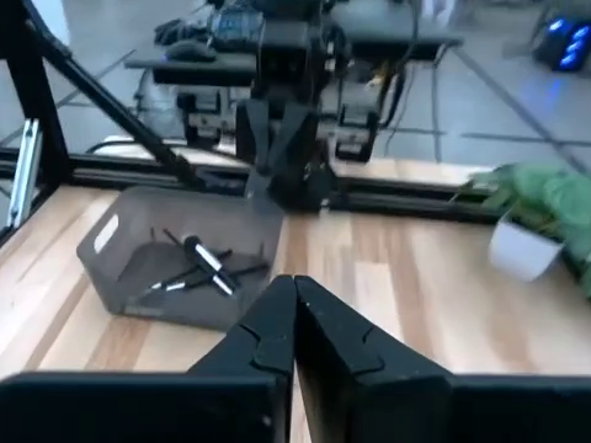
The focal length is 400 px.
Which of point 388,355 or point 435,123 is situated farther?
point 435,123

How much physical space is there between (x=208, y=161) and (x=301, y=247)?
262 millimetres

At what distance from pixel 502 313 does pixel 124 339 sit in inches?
16.52

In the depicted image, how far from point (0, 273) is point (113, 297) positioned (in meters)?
0.17

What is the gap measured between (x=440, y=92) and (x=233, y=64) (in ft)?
10.38

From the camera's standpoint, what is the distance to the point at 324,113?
1.255 feet

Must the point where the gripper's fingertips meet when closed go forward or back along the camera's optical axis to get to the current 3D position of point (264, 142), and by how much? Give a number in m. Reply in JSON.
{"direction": "forward", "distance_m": 0.237}

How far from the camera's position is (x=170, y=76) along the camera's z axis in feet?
3.15

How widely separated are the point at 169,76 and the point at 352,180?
581 mm

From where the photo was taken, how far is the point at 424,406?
1.62 inches

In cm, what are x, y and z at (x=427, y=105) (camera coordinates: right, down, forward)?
(107.9, -95.9, 341.1)

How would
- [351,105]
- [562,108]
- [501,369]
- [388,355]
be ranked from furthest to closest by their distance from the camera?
[562,108] > [501,369] > [351,105] > [388,355]

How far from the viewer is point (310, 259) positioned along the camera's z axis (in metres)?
0.52

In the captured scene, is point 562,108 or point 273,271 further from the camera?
point 562,108

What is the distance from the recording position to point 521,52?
5013 millimetres

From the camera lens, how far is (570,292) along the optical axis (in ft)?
1.70

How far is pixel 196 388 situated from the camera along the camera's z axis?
34mm

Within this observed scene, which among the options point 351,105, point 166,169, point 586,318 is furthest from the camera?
point 166,169

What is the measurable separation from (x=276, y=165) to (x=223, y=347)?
28.4cm

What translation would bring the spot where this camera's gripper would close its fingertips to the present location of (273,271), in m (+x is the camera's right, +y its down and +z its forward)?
(-0.027, 0.043, 0.388)

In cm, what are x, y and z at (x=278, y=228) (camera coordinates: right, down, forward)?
(-2.2, 0.8, 50.6)

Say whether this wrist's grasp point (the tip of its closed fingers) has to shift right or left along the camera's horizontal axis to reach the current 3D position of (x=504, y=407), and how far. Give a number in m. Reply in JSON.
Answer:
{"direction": "right", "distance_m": 0.019}

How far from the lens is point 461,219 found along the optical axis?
616mm

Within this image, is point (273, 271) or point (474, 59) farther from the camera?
point (474, 59)

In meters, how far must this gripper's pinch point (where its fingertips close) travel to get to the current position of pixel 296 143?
0.26

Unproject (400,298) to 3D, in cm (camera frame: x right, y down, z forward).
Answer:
(12.2, 9.0, 48.3)

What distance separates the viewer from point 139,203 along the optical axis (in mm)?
485
